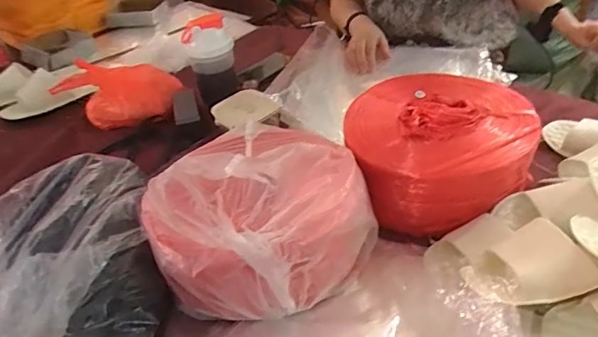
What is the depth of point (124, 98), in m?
0.981
